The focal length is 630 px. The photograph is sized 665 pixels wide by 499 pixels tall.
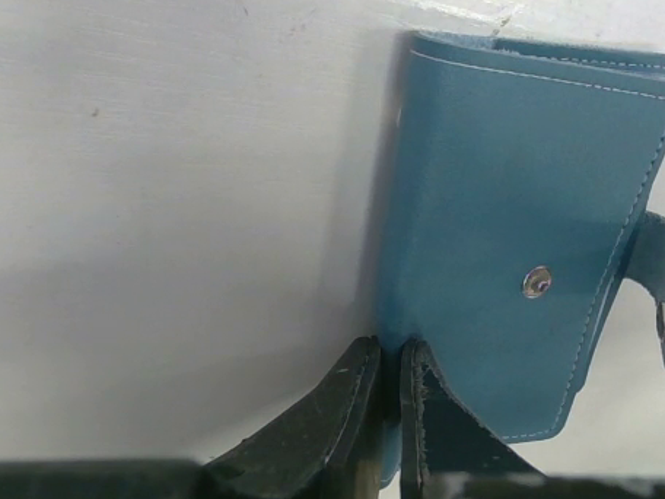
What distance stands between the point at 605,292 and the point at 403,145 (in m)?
0.078

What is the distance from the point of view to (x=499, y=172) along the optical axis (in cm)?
13.5

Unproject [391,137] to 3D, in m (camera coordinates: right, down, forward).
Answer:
(0.013, -0.023, 0.131)

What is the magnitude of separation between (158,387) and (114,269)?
0.029 metres

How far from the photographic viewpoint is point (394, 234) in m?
0.137

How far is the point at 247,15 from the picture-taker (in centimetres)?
11.0

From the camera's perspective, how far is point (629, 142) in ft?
0.470

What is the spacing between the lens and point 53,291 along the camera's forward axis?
117 millimetres

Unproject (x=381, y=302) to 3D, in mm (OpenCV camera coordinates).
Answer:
(12, 12, 146)

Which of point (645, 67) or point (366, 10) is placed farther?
point (645, 67)

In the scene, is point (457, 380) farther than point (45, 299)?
Yes

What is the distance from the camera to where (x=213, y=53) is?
11.1 centimetres

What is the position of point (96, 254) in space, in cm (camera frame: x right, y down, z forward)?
(-4.1, 0.1, 11.8)

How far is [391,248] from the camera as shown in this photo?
5.48 inches

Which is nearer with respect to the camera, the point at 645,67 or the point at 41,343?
the point at 41,343

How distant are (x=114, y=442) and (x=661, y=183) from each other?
0.158 metres

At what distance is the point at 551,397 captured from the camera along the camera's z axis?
0.576 ft

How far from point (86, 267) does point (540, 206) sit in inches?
3.76

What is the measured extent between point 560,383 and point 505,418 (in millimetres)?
19

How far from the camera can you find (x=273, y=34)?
11.3 cm

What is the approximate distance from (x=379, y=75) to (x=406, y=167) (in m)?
0.019

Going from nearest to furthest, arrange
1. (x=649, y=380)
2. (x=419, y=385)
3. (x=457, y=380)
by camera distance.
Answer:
1. (x=419, y=385)
2. (x=457, y=380)
3. (x=649, y=380)

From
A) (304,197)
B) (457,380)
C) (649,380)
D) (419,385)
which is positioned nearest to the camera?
(419,385)
